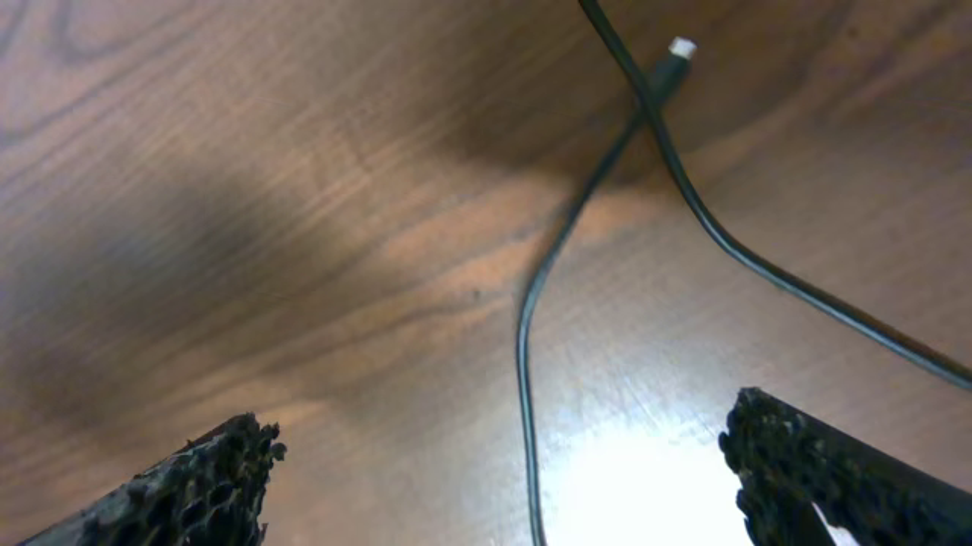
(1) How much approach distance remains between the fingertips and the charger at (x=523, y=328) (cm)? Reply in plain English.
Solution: The axial distance from the jaws to the charger at (x=523, y=328) is 11.2 centimetres.
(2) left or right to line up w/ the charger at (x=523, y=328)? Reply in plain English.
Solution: In this image, the charger at (x=523, y=328) sits on the gripper's right.
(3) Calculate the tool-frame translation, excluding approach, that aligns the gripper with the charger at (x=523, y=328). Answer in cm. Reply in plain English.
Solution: The alignment correction needed for the charger at (x=523, y=328) in the gripper's frame is 1.7 centimetres to the right and 4.0 centimetres down.
